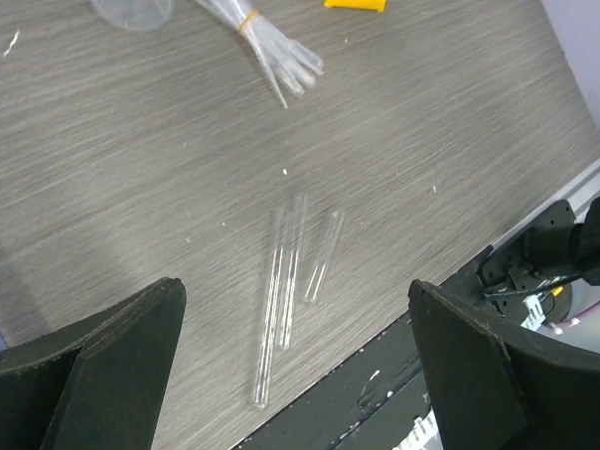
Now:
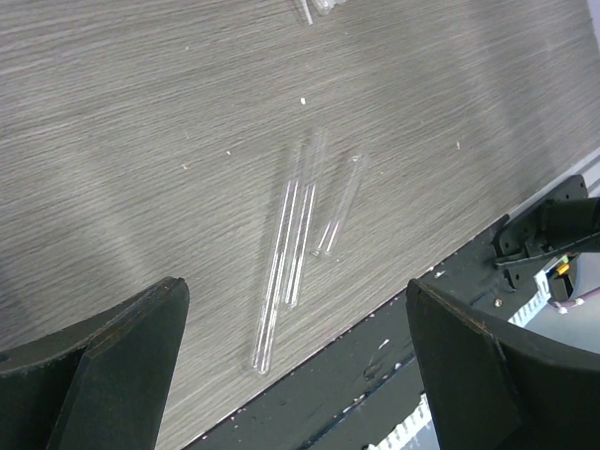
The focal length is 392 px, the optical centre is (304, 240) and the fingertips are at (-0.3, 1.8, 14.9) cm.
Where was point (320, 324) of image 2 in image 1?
[313, 361]
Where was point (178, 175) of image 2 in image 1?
[183, 247]
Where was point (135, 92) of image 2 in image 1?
[145, 186]
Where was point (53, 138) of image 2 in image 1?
[85, 231]
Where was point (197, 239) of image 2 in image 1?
[201, 298]
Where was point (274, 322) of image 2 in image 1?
[270, 361]
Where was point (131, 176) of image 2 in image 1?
[146, 252]
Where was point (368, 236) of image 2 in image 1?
[352, 280]
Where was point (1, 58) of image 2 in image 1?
[46, 176]
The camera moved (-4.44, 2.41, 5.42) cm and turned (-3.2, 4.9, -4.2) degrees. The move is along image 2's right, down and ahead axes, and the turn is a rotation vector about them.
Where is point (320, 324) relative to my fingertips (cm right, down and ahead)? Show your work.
In image 1: (313, 361)
Lens distortion: small
With the camera's turn undone = (313, 361) rotated by (3.2, -4.9, 4.2) degrees = (272, 337)
Shift in x = 272 − 320 = -48 px
Pixels from centre = 272 − 304 = -32 px
Depth = (focal length × move right − pixels from centre × move ahead) / shift = (392 × (-4.44) − (-32) × 5.42) / (-48) = (-1740.48 − (-173.44)) / (-48) = -1567.04 / (-48) = 32.6 cm
Right of the camera = (x − centre x) × depth / focal length = (320 − 304) × 32.6 / 392 = 1.3 cm
Down from the camera = (y − centre y) × depth / focal length = (324 − 240) × 32.6 / 392 = 7.0 cm
Offset = (right, down, depth) − fingertips = (1.3, 7.0, 32.6) − (-0.3, 1.8, 14.9) = (1.6, 5.2, 17.7) cm
Would closing now pinch that exact spot? no
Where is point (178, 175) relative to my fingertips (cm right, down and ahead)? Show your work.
In image 1: (183, 247)
Lens distortion: small
With the camera's turn undone = (183, 247) rotated by (3.2, -4.9, 4.2) degrees = (146, 215)
Shift in y = 215 − 175 = 40 px
Pixels from centre = 215 − 240 = -25 px
Depth = (focal length × move down − pixels from centre × move ahead) / shift = (392 × 2.41 − (-25) × 5.42) / 40 = (944.72 − (-135.5)) / 40 = 1080.22 / 40 = 27.0 cm
Right of the camera = (x − centre x) × depth / focal length = (178 − 304) × 27.0 / 392 = -8.7 cm
Down from the camera = (y − centre y) × depth / focal length = (175 − 240) × 27.0 / 392 = -4.5 cm
Offset = (right, down, depth) − fingertips = (-8.7, -4.5, 27.0) − (-0.3, 1.8, 14.9) = (-8.4, -6.3, 12.1) cm
Would closing now pinch that exact spot? no
